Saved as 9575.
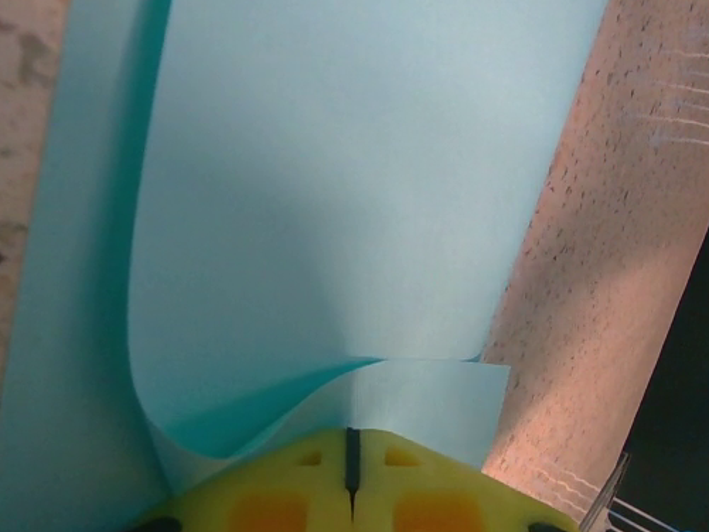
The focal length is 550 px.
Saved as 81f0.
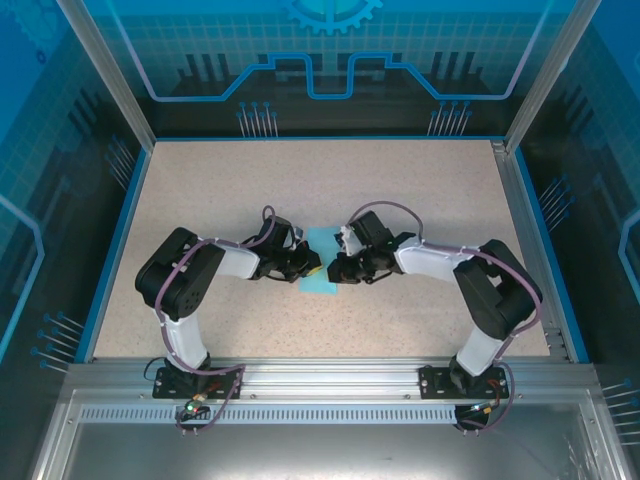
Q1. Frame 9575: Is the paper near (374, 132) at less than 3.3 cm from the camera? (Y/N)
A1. N

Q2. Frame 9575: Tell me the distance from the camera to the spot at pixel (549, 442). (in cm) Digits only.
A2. 25.0

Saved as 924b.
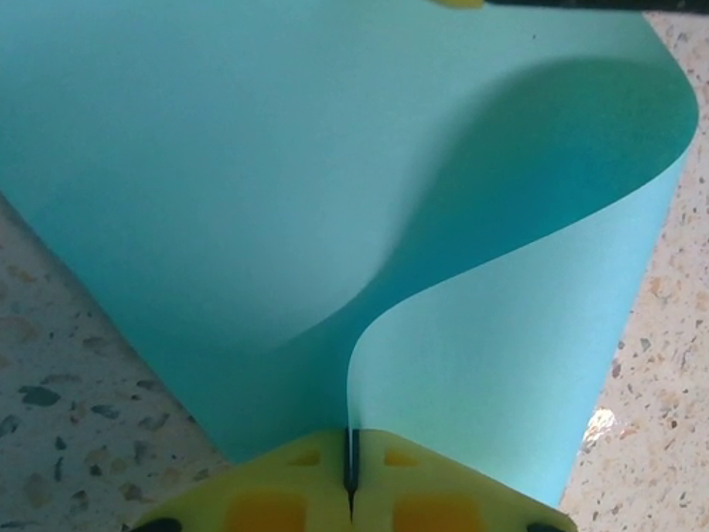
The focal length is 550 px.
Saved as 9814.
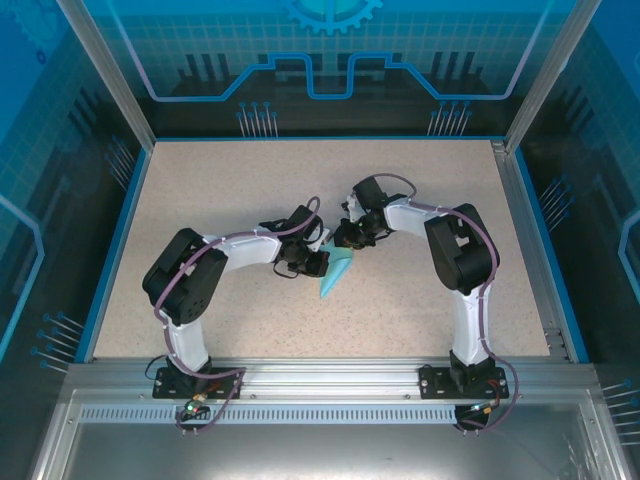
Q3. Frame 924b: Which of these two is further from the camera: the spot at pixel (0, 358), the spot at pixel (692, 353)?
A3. spot at pixel (692, 353)

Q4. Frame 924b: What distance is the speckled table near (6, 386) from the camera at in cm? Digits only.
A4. 7.7

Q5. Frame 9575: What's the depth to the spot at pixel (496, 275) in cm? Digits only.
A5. 12.9

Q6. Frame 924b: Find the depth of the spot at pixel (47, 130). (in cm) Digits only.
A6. 7.2

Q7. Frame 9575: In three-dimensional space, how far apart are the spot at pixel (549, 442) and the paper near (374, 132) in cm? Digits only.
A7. 21.7

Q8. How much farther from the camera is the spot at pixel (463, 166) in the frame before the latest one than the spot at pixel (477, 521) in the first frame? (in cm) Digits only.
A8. 3.0

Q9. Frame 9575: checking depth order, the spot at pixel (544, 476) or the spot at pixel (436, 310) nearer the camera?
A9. spot at pixel (436, 310)

